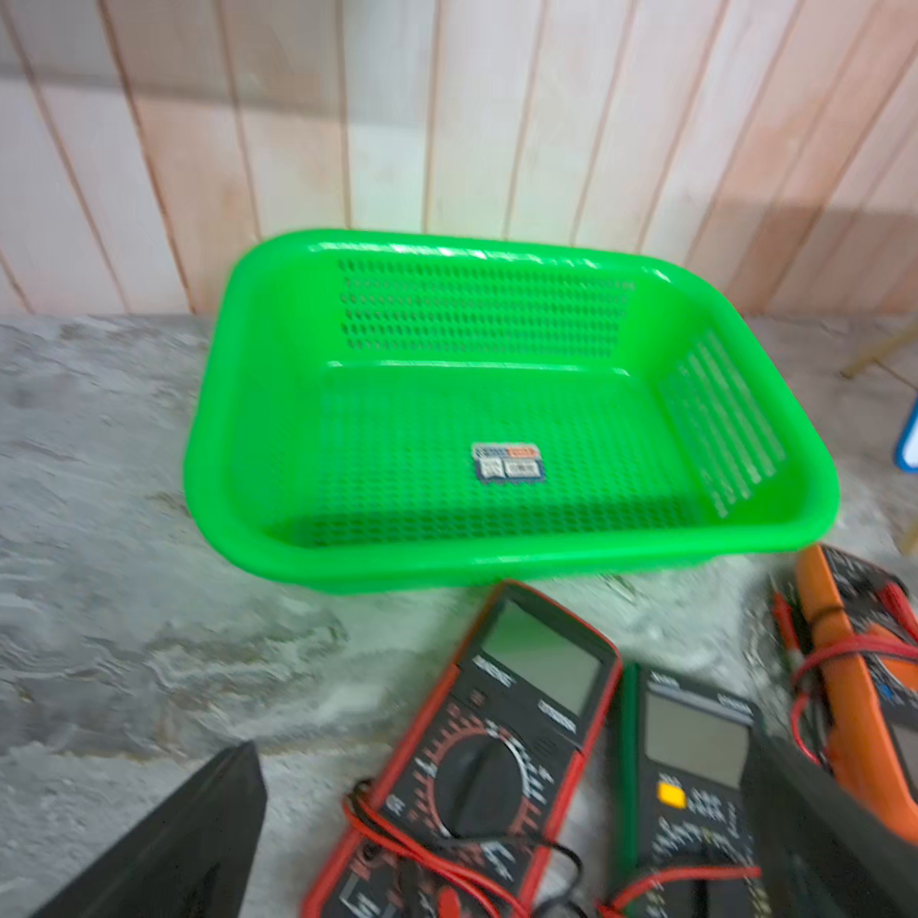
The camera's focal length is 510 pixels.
Query: If sunlight bounced off a mirror at the orange-cased black-faced multimeter at [493, 753] and landed on the orange multimeter at [906, 760], which way in the frame would the reflected light travel, left or right?
Result: right
Query: If I drag the orange-cased black-faced multimeter at [493, 753] straight away from the orange multimeter at [906, 760], which way does it move in the image, right or left?
Result: left
